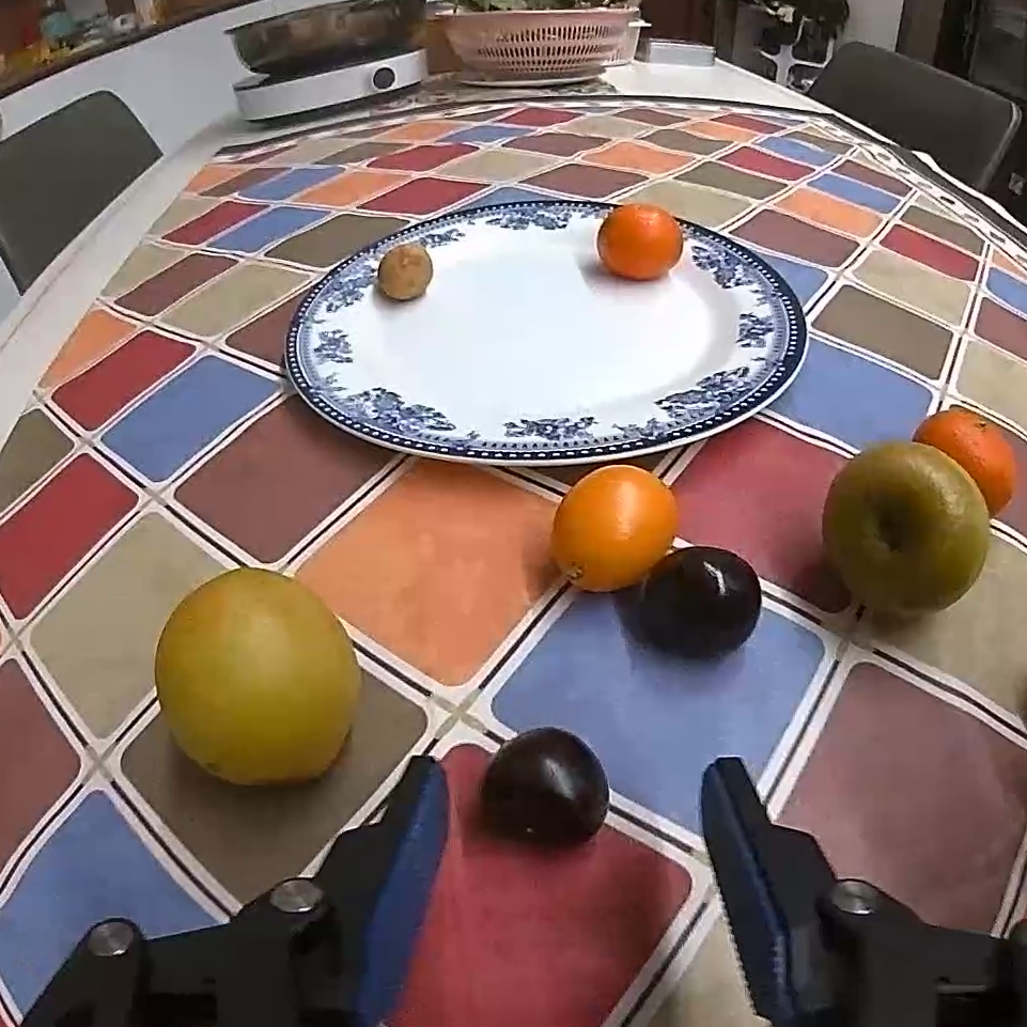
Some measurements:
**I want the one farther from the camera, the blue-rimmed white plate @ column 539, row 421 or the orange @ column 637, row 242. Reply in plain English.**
The orange is more distant.

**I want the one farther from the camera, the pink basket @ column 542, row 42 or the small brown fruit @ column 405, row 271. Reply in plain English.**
The pink basket is more distant.

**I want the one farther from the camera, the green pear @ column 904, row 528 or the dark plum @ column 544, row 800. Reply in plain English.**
The green pear is more distant.

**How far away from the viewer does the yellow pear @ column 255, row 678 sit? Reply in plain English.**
4.8 inches.

